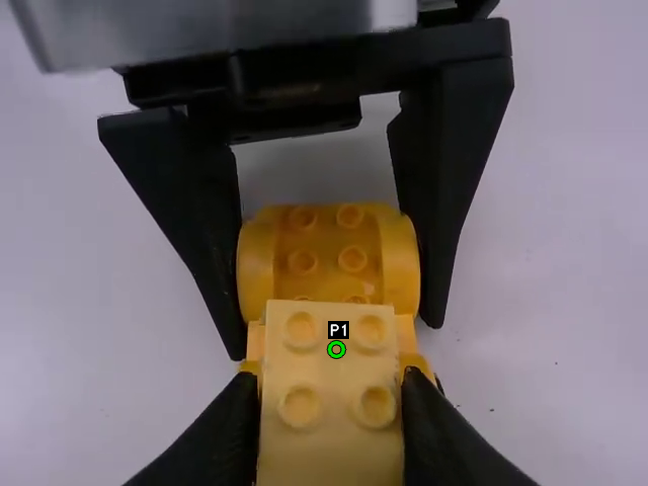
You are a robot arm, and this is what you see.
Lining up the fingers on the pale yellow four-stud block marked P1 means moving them zero centimetres to the right and one centimetre up.
